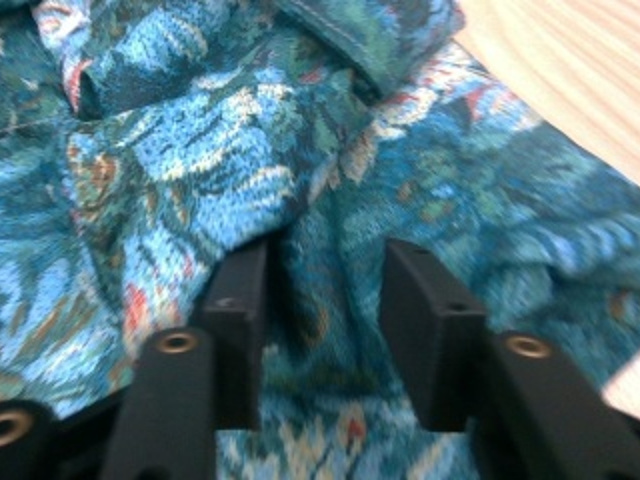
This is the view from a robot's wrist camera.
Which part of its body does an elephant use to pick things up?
Its trunk
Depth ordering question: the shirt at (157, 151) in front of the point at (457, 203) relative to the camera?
yes
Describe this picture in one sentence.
A black two-fingered gripper is held over a crumpled blue-green cloth with a colourful pattern, lying on a pale wood-look surface.
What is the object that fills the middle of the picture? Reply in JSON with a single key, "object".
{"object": "patterned fabric"}
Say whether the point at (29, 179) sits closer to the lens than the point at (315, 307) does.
no
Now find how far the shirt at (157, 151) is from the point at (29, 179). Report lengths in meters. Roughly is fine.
A string stretched from the point at (29, 179) to the shirt at (157, 151) would measure 0.07 m.
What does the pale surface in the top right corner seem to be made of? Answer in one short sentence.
It seems to be made of light wood, or something with a wood-grain look.
